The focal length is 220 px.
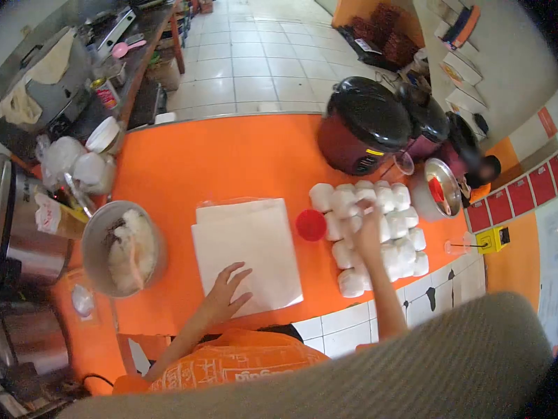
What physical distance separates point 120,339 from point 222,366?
0.485m

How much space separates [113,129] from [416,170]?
106.4 cm

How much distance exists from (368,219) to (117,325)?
2.401 ft

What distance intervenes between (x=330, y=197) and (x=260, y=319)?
0.387 m

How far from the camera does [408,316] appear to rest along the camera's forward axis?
4.714 ft

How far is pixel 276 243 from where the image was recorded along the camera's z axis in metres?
0.578

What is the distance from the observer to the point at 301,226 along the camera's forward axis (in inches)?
22.46

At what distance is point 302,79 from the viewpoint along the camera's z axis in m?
1.858

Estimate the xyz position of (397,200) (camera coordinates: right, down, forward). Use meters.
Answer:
(0.374, -0.028, 0.600)

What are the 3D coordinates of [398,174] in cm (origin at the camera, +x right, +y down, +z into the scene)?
(44.2, -12.7, 69.4)

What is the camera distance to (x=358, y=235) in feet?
1.435

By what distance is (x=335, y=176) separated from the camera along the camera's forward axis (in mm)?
706

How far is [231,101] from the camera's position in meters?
1.759

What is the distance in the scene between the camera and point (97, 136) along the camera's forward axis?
473mm

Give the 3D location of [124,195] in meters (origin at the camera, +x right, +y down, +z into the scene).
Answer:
(-0.485, -0.043, 0.547)

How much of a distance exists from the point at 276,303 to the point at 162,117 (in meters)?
0.730

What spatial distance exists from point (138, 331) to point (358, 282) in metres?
0.638

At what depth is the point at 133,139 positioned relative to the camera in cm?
56.1
